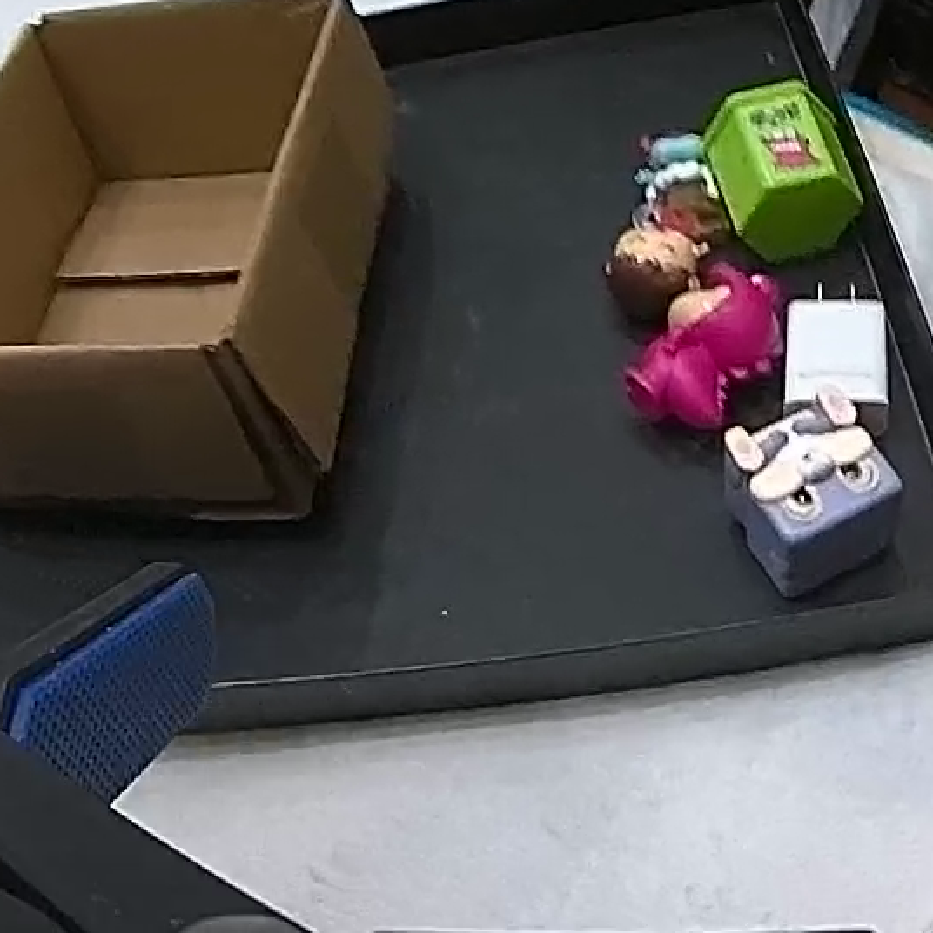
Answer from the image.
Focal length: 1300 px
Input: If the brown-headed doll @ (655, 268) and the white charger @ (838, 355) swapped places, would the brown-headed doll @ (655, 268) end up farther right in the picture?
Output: yes
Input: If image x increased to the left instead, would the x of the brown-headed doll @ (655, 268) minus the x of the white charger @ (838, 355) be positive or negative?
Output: positive
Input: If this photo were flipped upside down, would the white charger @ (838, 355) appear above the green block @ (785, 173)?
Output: yes
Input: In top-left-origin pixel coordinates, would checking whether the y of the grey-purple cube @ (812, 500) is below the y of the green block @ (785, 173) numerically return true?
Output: no
